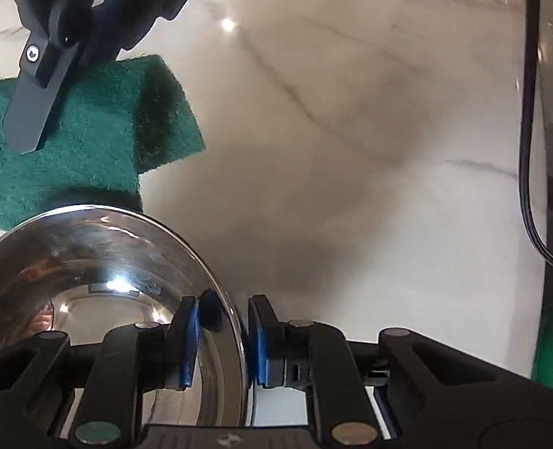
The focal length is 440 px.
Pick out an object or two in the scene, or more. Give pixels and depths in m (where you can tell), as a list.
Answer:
- shiny steel bowl (78, 299): 0.169 m
- white marble table (365, 141): 0.231 m
- black cable (529, 106)

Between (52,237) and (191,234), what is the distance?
0.08m

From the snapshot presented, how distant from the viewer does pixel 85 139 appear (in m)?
0.14

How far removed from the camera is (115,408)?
66mm

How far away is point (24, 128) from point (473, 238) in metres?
0.20

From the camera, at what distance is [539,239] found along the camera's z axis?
0.19m

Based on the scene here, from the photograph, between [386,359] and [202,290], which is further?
[202,290]

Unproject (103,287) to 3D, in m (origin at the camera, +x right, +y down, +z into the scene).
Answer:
(-0.071, 0.027, 0.170)

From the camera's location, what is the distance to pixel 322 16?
0.914ft

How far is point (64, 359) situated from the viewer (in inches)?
3.35

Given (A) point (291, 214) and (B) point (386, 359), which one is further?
(A) point (291, 214)

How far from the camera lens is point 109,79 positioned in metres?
0.14

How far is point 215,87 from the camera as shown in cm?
26.5

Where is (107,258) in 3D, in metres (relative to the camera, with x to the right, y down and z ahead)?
(-0.065, 0.014, 0.162)

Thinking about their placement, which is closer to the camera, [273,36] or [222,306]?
[222,306]

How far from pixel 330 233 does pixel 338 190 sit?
24mm

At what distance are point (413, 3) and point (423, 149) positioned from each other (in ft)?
0.41

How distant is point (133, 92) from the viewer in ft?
0.45
